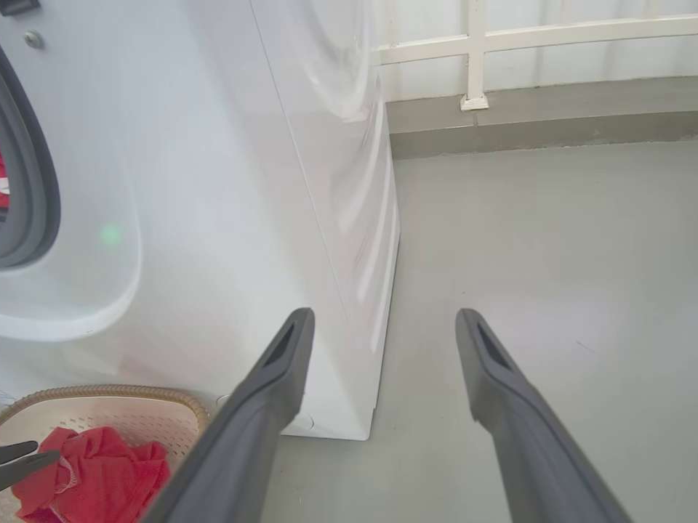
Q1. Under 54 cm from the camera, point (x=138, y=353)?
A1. Yes.

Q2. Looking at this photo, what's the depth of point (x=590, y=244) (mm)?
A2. Roughly 642 mm from the viewpoint.

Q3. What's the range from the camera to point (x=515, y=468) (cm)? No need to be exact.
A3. Roughly 6 cm.

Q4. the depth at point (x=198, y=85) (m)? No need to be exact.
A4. Roughly 0.17 m from the viewpoint.

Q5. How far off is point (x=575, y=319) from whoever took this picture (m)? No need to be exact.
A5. About 0.52 m from the camera.

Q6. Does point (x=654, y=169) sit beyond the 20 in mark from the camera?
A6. Yes.

